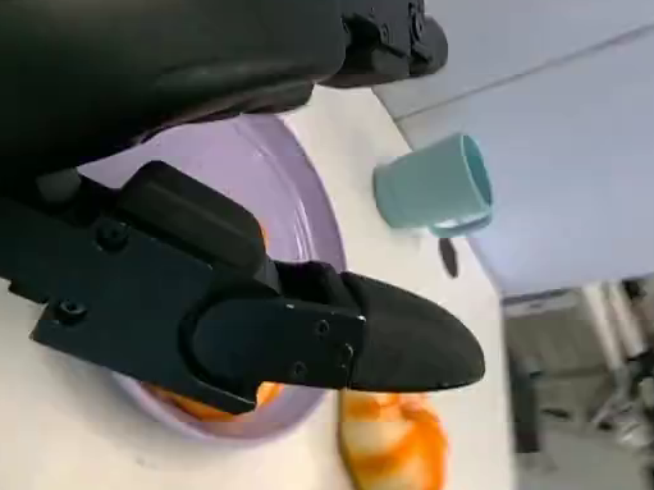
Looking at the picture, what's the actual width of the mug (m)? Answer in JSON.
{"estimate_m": 0.108}
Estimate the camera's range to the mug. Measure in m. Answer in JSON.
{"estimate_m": 0.442}
